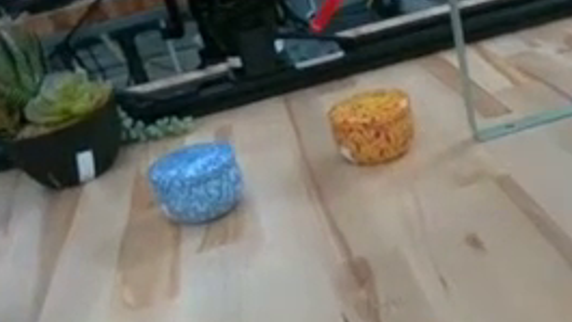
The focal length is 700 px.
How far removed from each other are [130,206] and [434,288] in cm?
29.1

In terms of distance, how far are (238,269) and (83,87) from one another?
0.287m

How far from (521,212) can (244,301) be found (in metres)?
0.170

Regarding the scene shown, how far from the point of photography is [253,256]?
0.442 metres

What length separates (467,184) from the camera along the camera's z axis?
45.4 centimetres

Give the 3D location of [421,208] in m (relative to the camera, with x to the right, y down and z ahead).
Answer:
(0.087, 0.030, 0.439)

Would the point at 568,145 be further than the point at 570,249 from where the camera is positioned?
Yes

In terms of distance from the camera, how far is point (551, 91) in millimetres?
559

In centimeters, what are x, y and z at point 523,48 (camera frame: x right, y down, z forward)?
(23.2, -11.1, 67.4)

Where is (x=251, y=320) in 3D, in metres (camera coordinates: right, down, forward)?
(-0.018, 0.085, 0.377)

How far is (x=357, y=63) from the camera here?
0.729 metres

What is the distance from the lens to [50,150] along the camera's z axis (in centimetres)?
61.8

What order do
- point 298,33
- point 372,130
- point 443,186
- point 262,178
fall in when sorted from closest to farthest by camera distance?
point 443,186 → point 372,130 → point 262,178 → point 298,33

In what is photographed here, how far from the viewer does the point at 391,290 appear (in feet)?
1.198

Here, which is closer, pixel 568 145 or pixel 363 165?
pixel 568 145

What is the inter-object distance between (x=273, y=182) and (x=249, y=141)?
3.97 inches

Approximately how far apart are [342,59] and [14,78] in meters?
0.296

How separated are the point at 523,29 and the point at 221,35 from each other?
311mm

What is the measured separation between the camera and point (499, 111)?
1.802 ft

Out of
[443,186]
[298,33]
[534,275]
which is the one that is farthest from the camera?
[298,33]

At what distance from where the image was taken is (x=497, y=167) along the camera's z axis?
0.465 m

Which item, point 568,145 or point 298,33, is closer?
point 568,145

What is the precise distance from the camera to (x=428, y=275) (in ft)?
1.214
